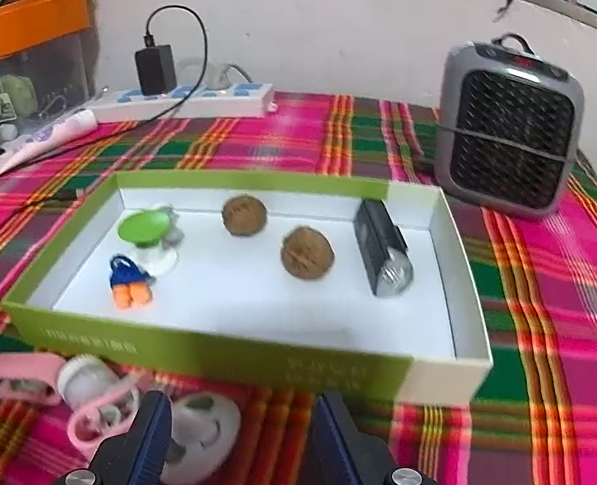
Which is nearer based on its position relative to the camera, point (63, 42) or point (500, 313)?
point (500, 313)

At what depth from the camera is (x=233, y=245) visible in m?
0.261

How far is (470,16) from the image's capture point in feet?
1.605

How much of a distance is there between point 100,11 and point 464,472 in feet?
2.514

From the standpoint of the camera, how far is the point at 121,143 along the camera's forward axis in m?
0.422

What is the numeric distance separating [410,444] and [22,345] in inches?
8.50

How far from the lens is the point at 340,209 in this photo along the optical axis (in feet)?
0.916

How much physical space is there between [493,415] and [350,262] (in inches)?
4.92

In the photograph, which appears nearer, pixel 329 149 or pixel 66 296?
pixel 66 296

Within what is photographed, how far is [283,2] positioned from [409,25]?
186 millimetres

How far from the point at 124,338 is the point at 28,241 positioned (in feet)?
0.591

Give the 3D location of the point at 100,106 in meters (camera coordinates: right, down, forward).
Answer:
(-0.259, -0.194, 0.476)

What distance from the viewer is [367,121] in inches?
18.27

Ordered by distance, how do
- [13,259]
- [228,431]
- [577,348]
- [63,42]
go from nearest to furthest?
[228,431] < [577,348] < [13,259] < [63,42]

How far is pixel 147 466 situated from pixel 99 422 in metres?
0.082

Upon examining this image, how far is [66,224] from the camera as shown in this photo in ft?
0.733

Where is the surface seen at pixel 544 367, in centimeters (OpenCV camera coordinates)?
(14.1, 6.2, 18.7)

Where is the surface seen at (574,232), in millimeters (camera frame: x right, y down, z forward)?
(250, -19, 300)

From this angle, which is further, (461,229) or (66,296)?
(461,229)

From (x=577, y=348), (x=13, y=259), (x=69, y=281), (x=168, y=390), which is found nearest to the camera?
(x=168, y=390)

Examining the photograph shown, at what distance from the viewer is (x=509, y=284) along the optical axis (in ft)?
0.787

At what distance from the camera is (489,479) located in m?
0.139

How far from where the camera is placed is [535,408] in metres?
0.167
